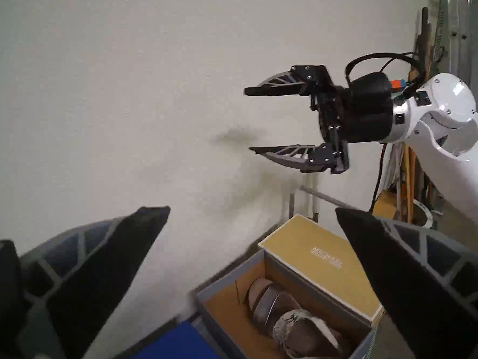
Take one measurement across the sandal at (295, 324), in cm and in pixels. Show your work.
True size ≈ 7.6 cm
Endpoints: (280, 345), (307, 311)
Size in the image = sqrt((307 - 280)^2 + (345 - 311)^2) = 43 px
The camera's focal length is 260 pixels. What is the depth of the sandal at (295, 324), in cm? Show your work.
Distance = focal length * true size / size in the image = 260 * 7.6 / 43 = 46.0 cm
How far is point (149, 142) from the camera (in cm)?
37.7
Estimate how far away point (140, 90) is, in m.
0.346
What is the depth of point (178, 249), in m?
0.477
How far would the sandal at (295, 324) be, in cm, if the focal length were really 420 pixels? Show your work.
Distance = focal length * true size / size in the image = 420 * 7.6 / 43 = 74.2 cm
